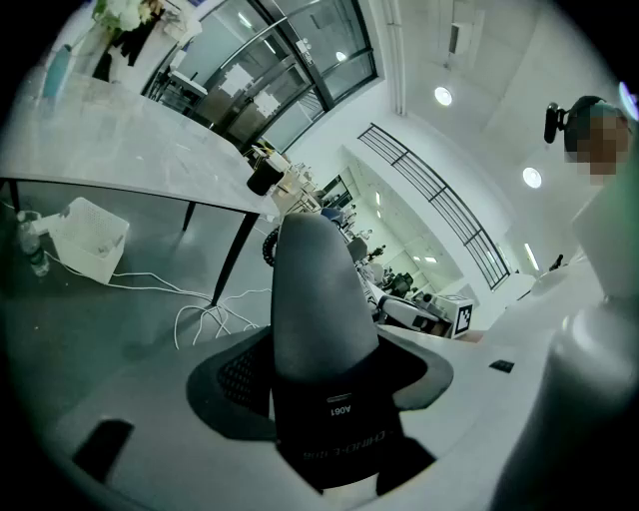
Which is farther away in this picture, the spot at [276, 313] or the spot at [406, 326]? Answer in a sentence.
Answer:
Comparing the spot at [406, 326] and the spot at [276, 313], the more distant object is the spot at [406, 326].
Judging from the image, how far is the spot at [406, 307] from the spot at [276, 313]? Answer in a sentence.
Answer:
In the real scene, the spot at [406, 307] and the spot at [276, 313] are separated by 20.3 centimeters, point to point.
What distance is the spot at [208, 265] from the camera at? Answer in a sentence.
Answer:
Along the camera's viewing axis, the spot at [208, 265] is 92.7 centimeters out.
